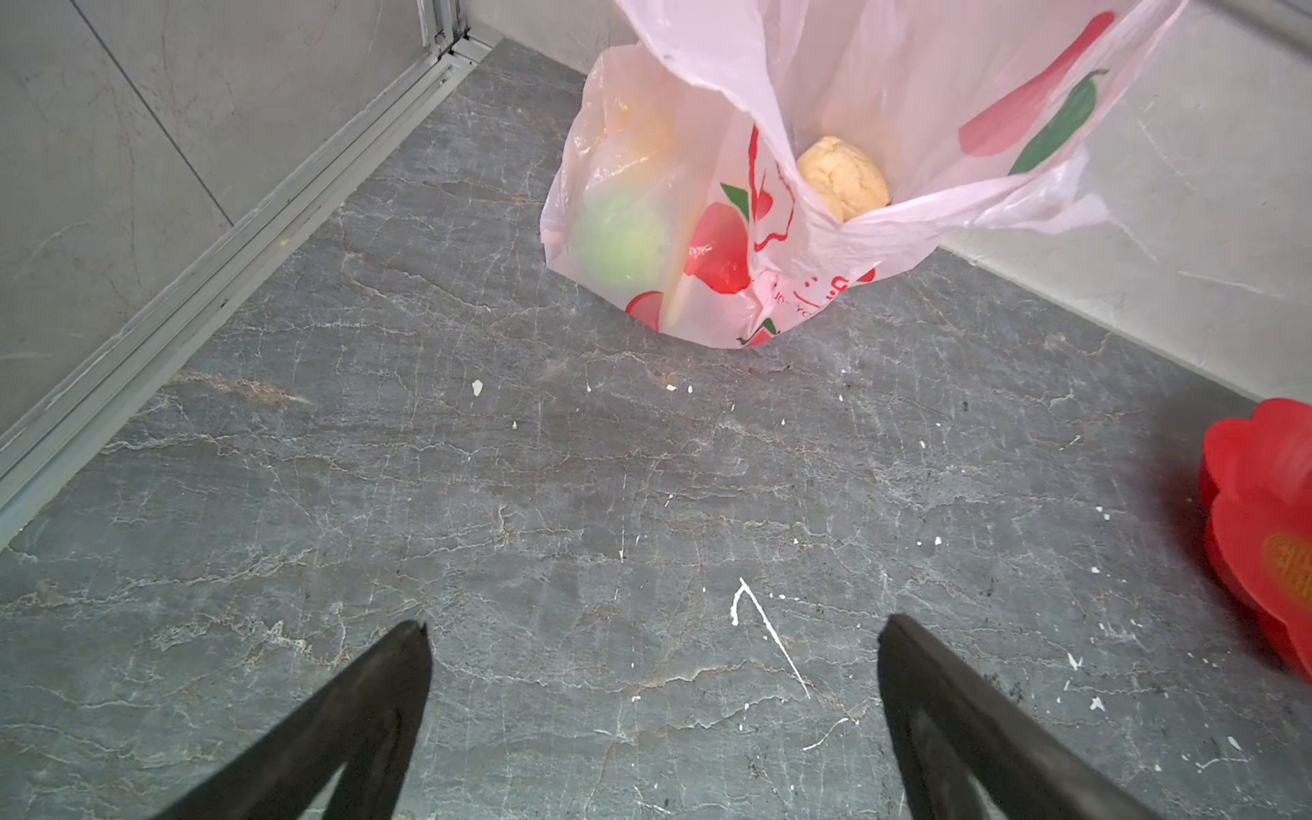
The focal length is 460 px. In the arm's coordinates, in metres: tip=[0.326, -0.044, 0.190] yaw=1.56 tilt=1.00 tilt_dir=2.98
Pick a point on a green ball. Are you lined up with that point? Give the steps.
Green ball: at (620, 241)
Where the gripper would land if lowered straight down: (575, 664)
Gap right in the image ≈ 0.006 m
Gap up in the image ≈ 0.223 m
Image right, in the arm's axes = (cos(yaw), sin(yaw)) = (cos(1.56), sin(1.56)) = (0.011, 1.000)
Image up, in the arm's axes = (-sin(yaw), cos(yaw)) = (-1.000, 0.011)
Move = gap right × image right + gap up × image up = 0.006 × (0.011, 1.000) + 0.223 × (-1.000, 0.011) = (-0.223, 0.008) m
Goal = tip + move = (0.326, -0.044) + (-0.223, 0.008) = (0.103, -0.036) m
Distance to move = √((-0.223)² + 0.008²) = 0.223 m
Lined up (within 0.02 m)? 0.223 ≥ 0.02, so no
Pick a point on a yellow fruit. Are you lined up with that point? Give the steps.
Yellow fruit: at (844, 178)
Where the gripper would land if lowered straight down: (575, 664)
Gap right in the image ≈ 0.192 m
Gap up in the image ≈ 0.335 m
Image right, in the arm's axes = (cos(yaw), sin(yaw)) = (cos(1.56), sin(1.56)) = (0.011, 1.000)
Image up, in the arm's axes = (-sin(yaw), cos(yaw)) = (-1.000, 0.011)
Move = gap right × image right + gap up × image up = 0.192 × (0.011, 1.000) + 0.335 × (-1.000, 0.011) = (-0.333, 0.196) m
Goal = tip + move = (0.326, -0.044) + (-0.333, 0.196) = (-0.007, 0.152) m
Distance to move = √((-0.333)² + 0.196²) = 0.386 m
Lined up (within 0.02 m)? 0.386 ≥ 0.02, so no
